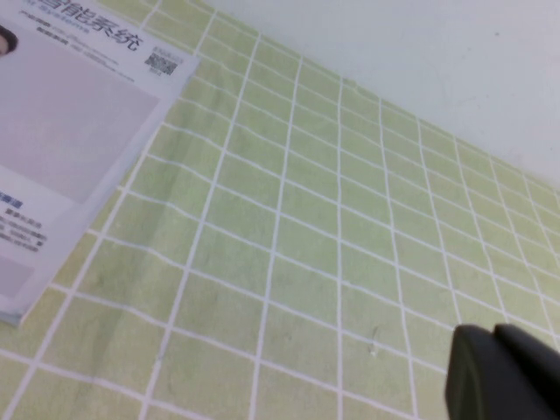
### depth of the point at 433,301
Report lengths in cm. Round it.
~39 centimetres

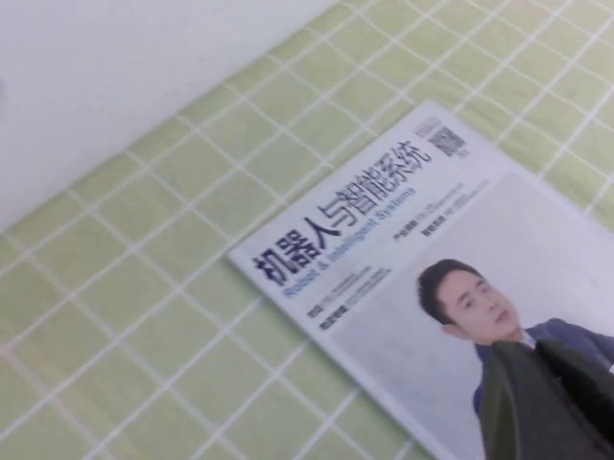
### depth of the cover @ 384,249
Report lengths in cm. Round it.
~42 centimetres

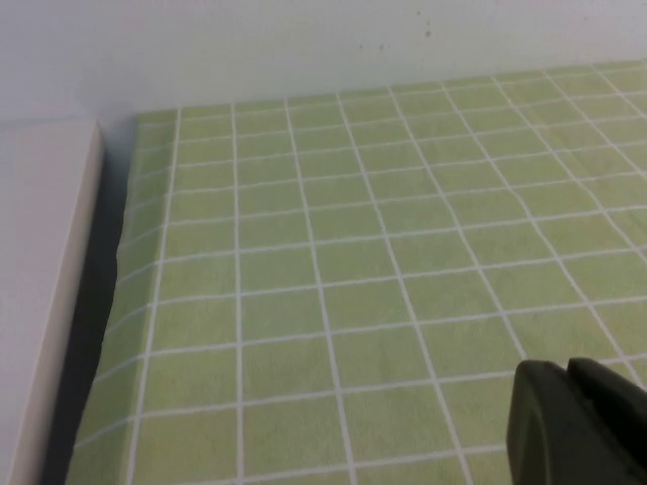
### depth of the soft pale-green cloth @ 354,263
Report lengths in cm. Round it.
~38 centimetres

